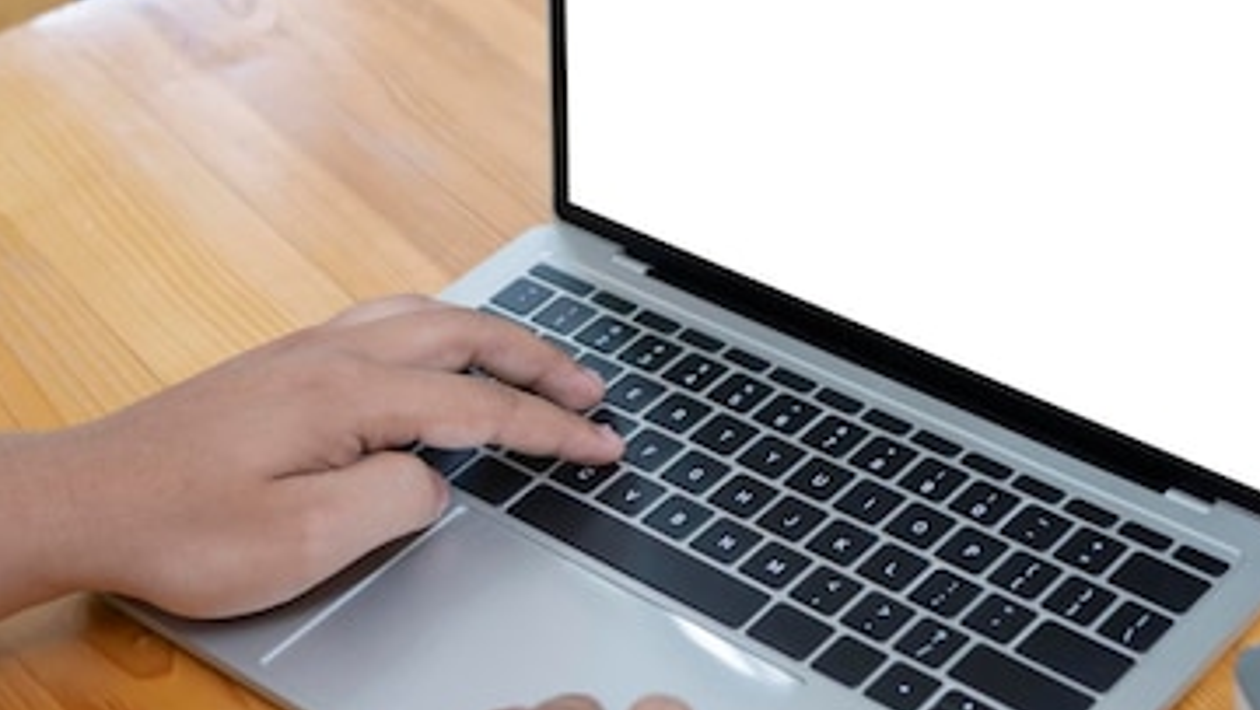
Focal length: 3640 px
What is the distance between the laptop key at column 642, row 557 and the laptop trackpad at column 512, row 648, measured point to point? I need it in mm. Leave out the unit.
51
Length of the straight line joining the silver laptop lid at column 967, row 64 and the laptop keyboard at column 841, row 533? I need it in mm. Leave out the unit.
150
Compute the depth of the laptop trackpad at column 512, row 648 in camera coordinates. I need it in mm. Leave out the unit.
1110
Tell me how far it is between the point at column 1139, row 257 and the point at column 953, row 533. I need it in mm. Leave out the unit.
103
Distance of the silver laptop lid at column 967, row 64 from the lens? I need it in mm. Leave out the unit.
1121
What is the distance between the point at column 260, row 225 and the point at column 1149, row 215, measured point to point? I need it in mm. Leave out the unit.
383
